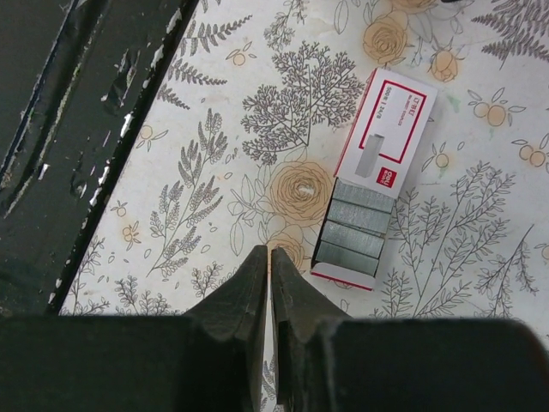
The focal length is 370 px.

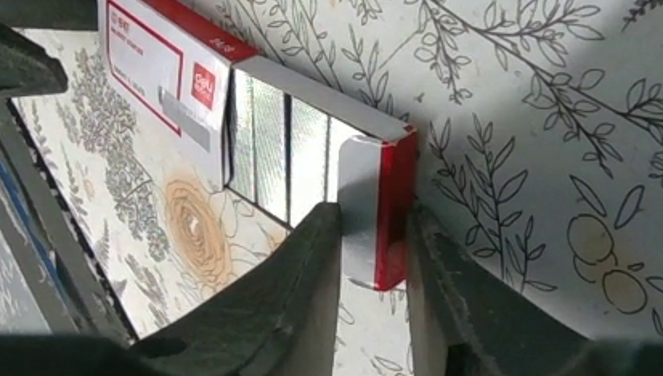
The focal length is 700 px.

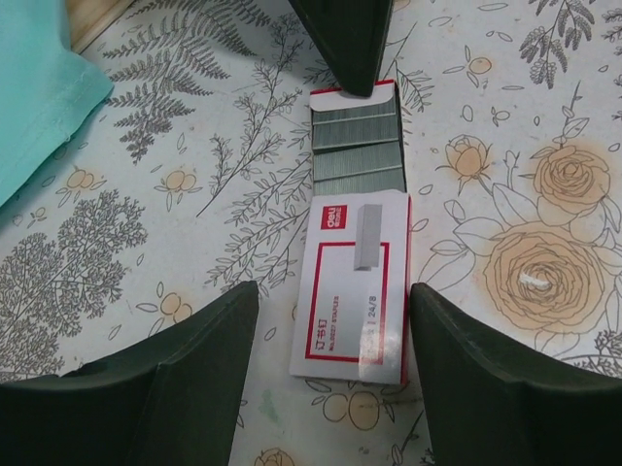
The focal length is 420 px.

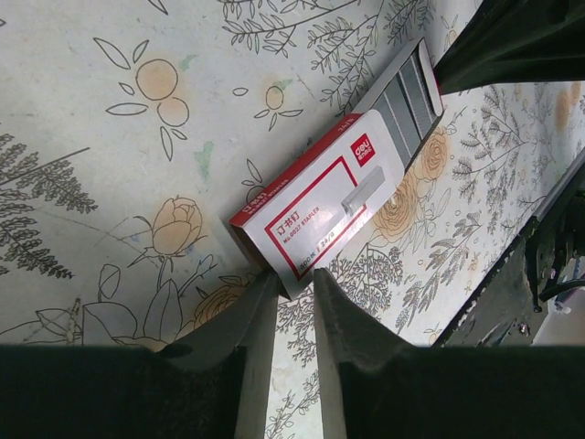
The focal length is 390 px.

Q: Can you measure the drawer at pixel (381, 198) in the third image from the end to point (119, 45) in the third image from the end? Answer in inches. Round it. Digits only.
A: 4
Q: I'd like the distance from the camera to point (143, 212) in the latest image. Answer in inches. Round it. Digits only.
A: 5
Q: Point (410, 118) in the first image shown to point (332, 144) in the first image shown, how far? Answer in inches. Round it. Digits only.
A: 2
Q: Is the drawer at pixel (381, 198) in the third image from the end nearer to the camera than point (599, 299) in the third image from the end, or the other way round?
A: point (599, 299) in the third image from the end
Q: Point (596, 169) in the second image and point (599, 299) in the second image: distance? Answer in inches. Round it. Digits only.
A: 1
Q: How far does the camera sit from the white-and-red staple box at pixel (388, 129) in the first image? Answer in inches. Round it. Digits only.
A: 9
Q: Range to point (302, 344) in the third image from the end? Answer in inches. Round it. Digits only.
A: 3
